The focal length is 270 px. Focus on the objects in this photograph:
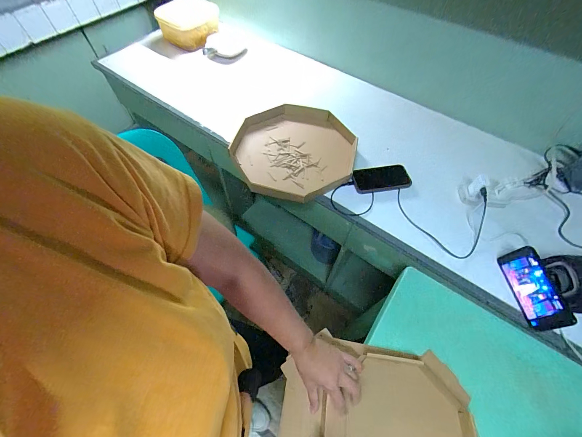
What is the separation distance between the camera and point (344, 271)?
1234 mm

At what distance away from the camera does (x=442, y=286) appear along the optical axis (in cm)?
64.3

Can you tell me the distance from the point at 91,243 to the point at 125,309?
4.5 centimetres

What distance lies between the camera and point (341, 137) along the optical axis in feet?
2.854

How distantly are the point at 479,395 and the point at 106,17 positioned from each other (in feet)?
7.528

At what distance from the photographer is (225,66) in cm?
119.6

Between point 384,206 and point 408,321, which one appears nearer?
point 408,321

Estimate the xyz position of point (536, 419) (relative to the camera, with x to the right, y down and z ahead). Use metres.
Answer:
(0.461, 0.378, 0.510)

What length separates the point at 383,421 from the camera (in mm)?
505

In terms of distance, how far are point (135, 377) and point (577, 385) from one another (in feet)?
2.543

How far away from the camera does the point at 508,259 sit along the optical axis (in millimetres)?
625

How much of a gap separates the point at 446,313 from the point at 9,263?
0.712 meters

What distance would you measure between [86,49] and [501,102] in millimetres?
2023

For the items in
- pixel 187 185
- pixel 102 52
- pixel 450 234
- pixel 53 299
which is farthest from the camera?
pixel 102 52

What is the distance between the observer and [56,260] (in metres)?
0.139

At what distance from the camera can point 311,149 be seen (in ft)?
2.764

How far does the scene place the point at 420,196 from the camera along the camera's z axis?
77.4 cm

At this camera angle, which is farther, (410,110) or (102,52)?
(102,52)

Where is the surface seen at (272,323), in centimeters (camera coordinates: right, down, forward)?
(-3.0, 16.5, 42.4)

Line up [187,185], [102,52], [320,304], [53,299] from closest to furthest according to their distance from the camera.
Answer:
[53,299] → [187,185] → [320,304] → [102,52]

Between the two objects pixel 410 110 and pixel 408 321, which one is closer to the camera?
pixel 408 321

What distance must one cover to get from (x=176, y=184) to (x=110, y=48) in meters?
1.931

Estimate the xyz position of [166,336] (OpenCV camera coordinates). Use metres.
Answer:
(-0.085, 0.081, 0.184)
